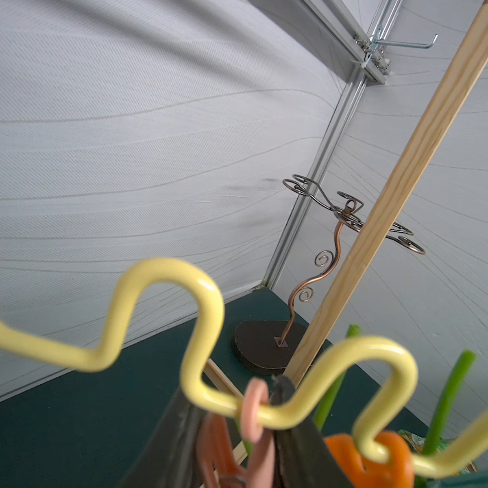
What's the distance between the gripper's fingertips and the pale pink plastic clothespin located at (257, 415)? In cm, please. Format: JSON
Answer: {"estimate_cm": 2.9}
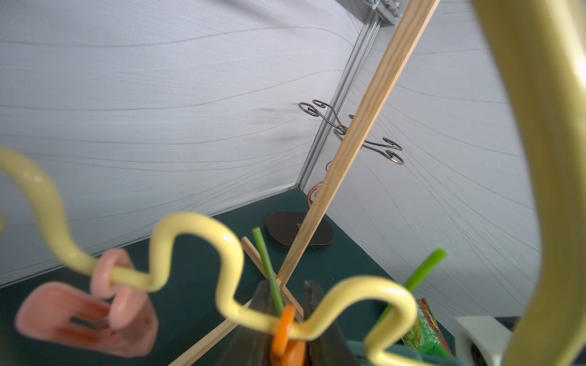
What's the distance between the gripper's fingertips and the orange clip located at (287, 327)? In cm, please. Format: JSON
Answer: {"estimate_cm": 3.1}
